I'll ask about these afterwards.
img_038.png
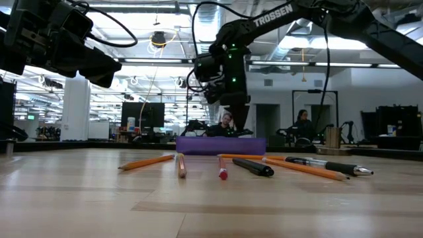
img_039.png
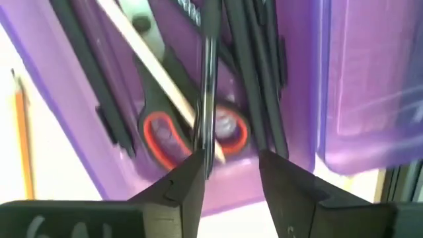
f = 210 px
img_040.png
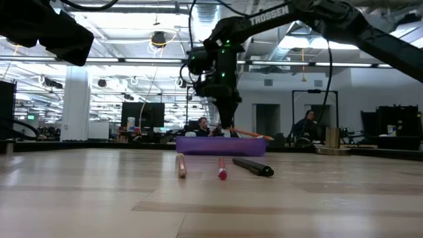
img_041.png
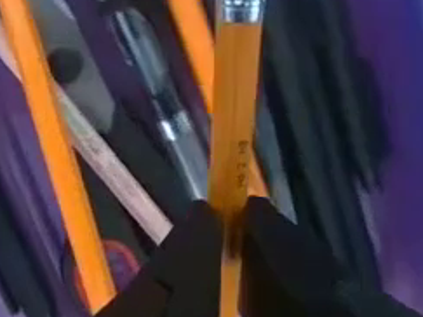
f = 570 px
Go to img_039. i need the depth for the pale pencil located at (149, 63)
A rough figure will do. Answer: Roughly 123 mm
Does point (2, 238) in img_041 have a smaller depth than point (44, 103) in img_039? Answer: No
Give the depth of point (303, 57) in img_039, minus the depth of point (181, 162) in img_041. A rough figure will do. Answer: -21 mm
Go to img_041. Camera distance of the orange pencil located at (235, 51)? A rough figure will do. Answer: Roughly 86 mm
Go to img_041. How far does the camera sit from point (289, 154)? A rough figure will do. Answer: Roughly 162 mm
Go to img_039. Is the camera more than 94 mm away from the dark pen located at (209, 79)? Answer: Yes
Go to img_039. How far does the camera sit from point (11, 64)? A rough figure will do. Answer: Roughly 125 mm
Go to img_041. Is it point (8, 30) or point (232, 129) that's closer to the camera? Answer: Point (232, 129)
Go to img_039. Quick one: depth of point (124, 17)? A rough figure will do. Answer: Roughly 113 mm
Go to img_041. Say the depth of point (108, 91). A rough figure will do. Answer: Roughly 157 mm
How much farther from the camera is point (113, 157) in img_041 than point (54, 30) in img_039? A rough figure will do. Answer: 36 mm
